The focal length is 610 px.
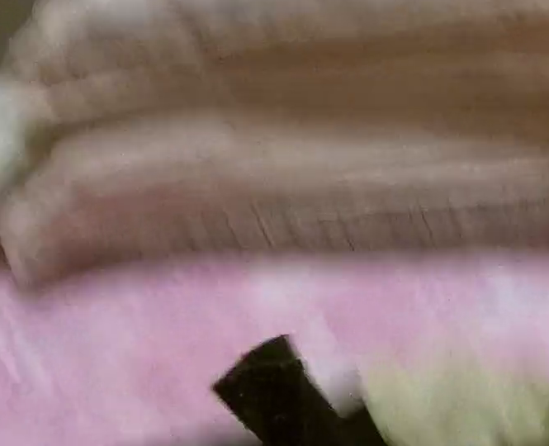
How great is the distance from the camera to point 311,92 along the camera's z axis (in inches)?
17.01

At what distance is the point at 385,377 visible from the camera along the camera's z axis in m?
0.309

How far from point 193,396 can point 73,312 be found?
0.494 ft

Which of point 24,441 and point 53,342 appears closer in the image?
point 24,441

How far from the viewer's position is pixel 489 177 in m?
0.420

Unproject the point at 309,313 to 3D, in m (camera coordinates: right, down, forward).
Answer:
(0.022, 0.058, 0.397)

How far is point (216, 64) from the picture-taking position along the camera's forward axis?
432 millimetres

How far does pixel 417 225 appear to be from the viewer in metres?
0.442

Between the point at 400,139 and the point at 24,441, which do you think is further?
the point at 400,139

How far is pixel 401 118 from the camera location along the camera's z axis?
425 mm

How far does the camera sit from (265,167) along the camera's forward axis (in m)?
0.442

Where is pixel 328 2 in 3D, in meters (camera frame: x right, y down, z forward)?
(0.035, -0.149, 0.401)

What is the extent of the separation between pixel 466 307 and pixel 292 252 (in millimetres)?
142

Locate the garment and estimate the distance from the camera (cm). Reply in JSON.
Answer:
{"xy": [277, 390], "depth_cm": 11.0}

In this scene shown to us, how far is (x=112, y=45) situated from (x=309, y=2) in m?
0.145

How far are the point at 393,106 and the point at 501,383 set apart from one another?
20.9 cm

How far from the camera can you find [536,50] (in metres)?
0.364
